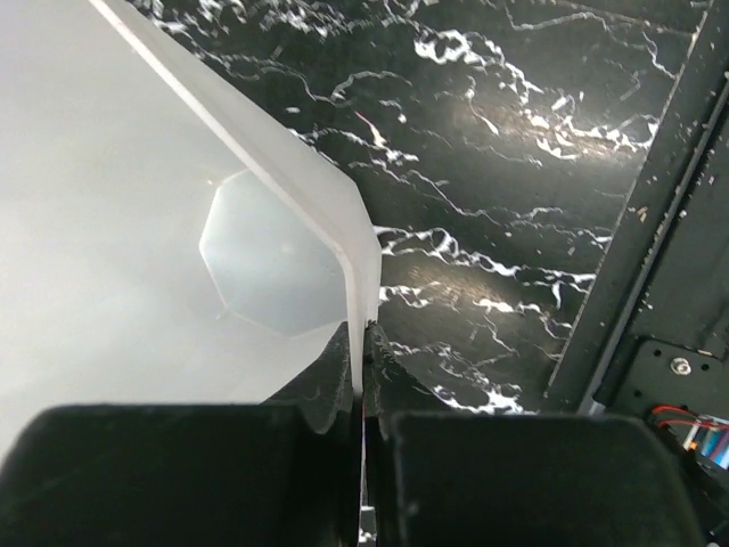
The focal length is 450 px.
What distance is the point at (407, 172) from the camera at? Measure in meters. 0.382
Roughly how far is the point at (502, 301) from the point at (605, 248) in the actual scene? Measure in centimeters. 9.5
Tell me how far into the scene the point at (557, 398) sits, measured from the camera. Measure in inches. 16.0
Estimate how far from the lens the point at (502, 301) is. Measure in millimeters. 394
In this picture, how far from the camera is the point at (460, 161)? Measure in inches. 14.7
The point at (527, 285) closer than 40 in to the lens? yes
